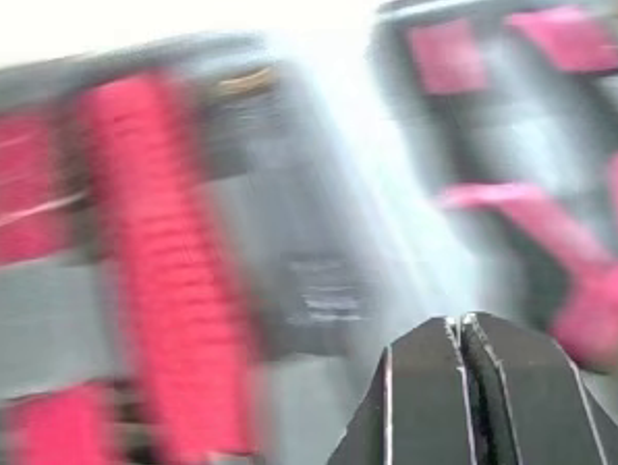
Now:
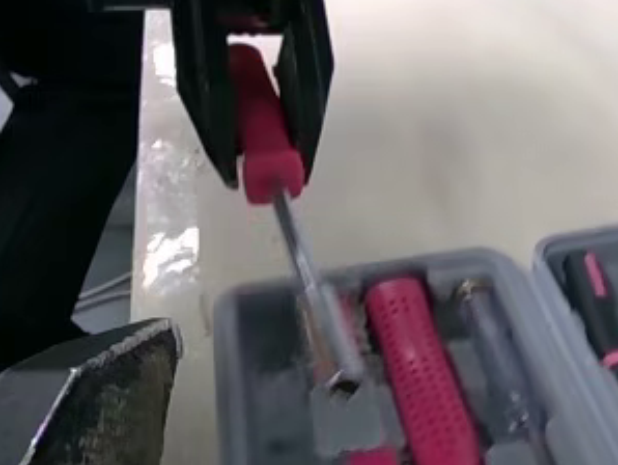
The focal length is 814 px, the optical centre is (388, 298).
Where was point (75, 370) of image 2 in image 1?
on the gripper
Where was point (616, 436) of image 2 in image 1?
hidden
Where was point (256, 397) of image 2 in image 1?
out of view
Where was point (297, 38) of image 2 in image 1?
out of view
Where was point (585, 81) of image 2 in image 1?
out of view
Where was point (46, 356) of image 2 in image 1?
on the gripper
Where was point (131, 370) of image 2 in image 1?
on the gripper
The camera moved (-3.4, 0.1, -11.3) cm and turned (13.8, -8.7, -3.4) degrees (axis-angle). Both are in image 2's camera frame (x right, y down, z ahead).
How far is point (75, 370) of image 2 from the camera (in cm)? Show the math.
In image 1: it moves with the camera, so can't triangulate
Depth ≈ 7.4 cm
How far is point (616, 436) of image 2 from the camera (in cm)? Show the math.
In image 1: hidden, so can't triangulate
Depth ≈ 25.7 cm
